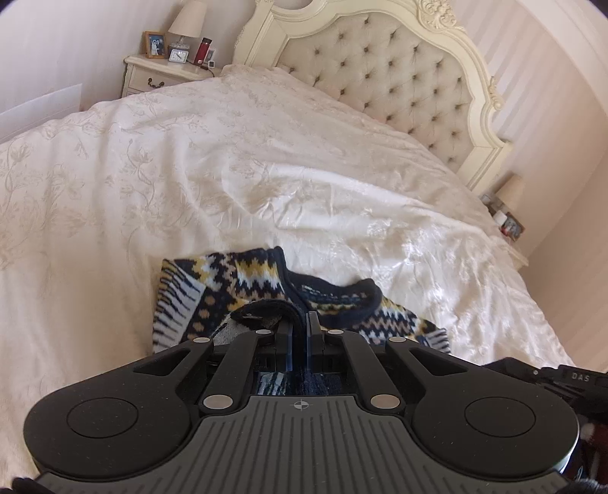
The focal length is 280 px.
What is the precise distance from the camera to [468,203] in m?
1.34

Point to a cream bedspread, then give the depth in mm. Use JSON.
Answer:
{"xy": [189, 170], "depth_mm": 491}

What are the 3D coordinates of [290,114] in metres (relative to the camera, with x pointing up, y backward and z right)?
(0.545, -1.013, -0.044)

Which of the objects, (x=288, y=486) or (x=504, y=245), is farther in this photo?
(x=504, y=245)

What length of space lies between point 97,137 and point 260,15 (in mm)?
1453

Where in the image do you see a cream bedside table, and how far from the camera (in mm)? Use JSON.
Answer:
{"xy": [160, 75], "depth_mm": 1209}

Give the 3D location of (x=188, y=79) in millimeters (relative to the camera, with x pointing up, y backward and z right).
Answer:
(941, -1229, -611)

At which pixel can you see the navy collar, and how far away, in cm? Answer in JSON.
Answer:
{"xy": [341, 300], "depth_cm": 41.5}

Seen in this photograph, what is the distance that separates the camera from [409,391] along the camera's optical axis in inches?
2.71

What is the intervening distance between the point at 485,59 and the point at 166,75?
1943mm

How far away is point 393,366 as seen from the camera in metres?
0.08

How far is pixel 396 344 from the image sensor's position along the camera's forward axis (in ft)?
0.29

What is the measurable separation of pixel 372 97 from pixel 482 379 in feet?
5.67

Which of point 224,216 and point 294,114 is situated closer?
point 224,216

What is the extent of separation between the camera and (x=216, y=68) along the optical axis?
4.731 ft

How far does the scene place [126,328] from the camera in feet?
0.80

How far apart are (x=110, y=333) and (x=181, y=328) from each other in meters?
0.08

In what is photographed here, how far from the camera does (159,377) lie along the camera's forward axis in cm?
6.6

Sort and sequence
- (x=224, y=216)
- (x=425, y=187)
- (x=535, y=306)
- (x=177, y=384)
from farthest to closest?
1. (x=425, y=187)
2. (x=535, y=306)
3. (x=224, y=216)
4. (x=177, y=384)

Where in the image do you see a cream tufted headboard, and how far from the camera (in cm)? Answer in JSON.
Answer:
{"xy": [380, 68], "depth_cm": 133.8}

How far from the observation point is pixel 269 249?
395 mm
